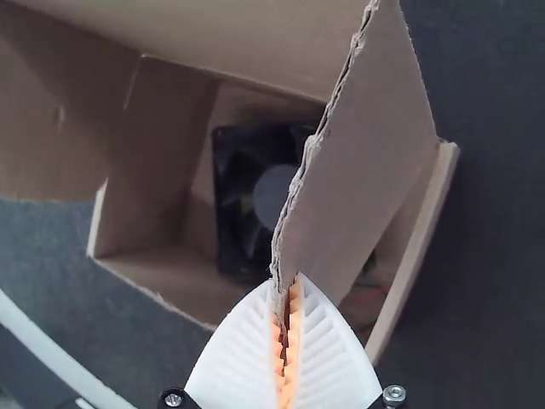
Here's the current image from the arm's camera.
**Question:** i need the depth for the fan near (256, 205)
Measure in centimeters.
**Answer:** Somewhere near 28 centimeters.

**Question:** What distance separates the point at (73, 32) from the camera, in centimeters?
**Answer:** 19 centimeters from the camera.

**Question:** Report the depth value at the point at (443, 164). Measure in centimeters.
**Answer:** Somewhere near 18 centimeters.

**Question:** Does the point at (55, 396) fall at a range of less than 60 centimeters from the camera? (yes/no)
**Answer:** Yes.

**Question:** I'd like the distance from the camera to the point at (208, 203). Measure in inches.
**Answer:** 13 inches, roughly.

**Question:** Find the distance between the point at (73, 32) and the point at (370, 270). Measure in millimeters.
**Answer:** Best guess: 219 millimeters.

